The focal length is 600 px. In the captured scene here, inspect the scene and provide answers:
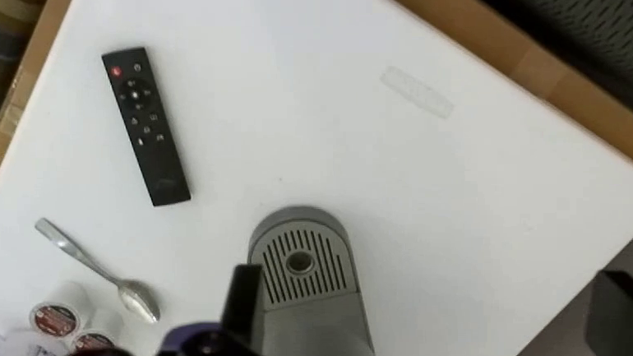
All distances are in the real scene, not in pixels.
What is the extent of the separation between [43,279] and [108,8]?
294mm

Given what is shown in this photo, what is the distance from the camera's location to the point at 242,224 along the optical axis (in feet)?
2.022

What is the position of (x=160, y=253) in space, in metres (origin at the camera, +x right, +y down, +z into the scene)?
(-0.162, 0.079, 0.626)

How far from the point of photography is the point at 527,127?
59.2 centimetres

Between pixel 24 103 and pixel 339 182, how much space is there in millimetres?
306

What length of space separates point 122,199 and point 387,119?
0.271 metres

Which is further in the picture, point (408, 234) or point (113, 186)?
point (408, 234)

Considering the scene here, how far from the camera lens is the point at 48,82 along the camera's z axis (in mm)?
547

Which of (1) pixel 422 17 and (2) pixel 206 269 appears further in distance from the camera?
(2) pixel 206 269

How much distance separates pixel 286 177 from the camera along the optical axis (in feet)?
1.963

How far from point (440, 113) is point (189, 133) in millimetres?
238

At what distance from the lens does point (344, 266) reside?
604mm

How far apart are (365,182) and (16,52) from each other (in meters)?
0.364

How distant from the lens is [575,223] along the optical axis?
64.0 cm

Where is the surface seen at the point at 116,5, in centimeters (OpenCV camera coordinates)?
(-16.9, -14.5, 52.3)

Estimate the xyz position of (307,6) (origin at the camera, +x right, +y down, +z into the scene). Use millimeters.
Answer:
(-8, -148, 532)

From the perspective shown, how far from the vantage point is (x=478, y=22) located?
0.580 m

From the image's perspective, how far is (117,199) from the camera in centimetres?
59.7

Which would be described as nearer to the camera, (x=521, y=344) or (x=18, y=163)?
(x=18, y=163)

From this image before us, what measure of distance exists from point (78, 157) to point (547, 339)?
0.726 metres

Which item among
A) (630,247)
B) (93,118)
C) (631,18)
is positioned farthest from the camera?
(630,247)

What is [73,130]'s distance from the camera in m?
0.566

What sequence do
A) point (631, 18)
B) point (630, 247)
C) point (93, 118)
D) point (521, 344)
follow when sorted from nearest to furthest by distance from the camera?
point (93, 118), point (631, 18), point (521, 344), point (630, 247)
